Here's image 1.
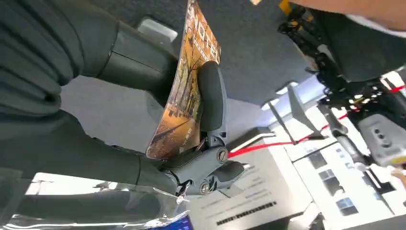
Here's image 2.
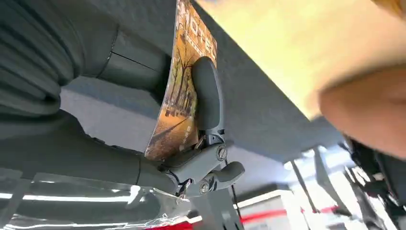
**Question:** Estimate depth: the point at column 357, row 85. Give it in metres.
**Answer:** 0.39

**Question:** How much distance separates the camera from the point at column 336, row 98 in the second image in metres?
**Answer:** 0.40

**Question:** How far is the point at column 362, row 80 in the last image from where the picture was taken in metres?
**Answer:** 0.39

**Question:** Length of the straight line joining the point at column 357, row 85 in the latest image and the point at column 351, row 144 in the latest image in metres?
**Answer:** 1.68

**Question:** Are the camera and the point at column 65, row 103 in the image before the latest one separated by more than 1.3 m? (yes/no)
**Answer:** yes

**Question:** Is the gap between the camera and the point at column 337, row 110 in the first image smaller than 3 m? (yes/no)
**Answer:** yes

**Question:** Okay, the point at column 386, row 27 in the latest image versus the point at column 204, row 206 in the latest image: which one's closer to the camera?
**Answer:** point at column 386, row 27 in the latest image

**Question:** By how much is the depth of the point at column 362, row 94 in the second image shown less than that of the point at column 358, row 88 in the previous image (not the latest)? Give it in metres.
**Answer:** 1.15

